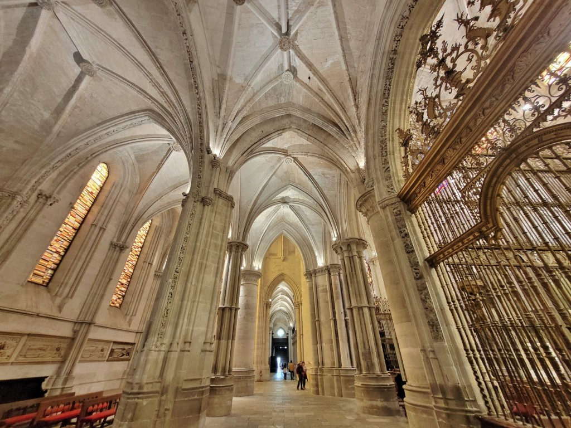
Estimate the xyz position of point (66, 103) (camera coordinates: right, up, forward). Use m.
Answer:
(-7.58, 3.81, 8.08)

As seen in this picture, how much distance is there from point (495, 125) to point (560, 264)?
210 centimetres

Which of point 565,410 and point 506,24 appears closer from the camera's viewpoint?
point 565,410

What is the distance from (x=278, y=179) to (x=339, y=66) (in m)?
5.91

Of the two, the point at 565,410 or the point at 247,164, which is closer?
the point at 565,410

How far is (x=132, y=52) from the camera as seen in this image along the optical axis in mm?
7094

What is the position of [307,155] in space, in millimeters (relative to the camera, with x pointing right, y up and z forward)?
(979, 2590, 10367)

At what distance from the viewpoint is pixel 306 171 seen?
11.4 meters

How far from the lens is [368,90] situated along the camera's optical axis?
6.10 meters

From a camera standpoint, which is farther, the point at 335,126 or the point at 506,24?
the point at 335,126

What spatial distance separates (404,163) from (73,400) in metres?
9.52

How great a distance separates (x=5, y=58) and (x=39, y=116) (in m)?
1.77

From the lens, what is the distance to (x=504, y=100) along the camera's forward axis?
2.80 m

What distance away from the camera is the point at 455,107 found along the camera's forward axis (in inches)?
138

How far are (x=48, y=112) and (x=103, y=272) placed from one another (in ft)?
21.5

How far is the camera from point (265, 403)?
785 centimetres

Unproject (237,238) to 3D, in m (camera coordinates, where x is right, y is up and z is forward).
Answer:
(-2.26, -1.14, 10.93)

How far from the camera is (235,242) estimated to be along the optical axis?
10.7 meters

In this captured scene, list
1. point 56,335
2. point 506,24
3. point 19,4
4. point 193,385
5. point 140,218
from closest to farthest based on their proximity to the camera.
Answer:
point 506,24
point 193,385
point 19,4
point 56,335
point 140,218

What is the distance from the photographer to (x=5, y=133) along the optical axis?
25.2 ft

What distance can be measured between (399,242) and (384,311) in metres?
12.6

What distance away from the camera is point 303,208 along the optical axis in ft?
46.6

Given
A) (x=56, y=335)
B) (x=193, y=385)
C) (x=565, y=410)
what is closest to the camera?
(x=565, y=410)
